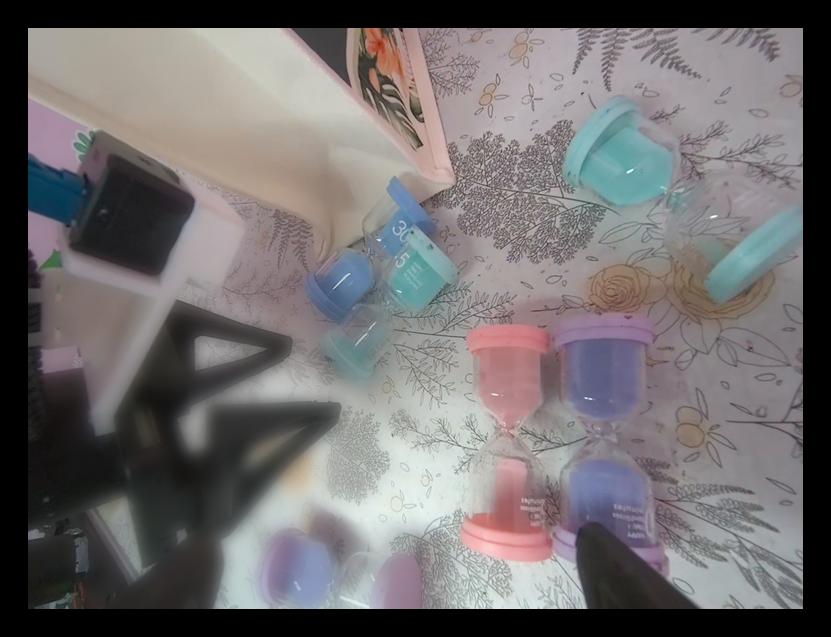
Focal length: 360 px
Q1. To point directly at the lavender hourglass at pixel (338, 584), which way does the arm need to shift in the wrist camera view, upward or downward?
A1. Down

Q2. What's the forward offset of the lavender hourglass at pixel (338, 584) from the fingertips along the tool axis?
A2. About 69mm

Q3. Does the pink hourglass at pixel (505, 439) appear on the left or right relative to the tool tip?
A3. Right

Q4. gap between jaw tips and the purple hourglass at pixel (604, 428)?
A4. About 121mm

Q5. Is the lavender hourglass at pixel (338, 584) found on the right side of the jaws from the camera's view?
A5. No

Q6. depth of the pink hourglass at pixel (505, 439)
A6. About 188mm

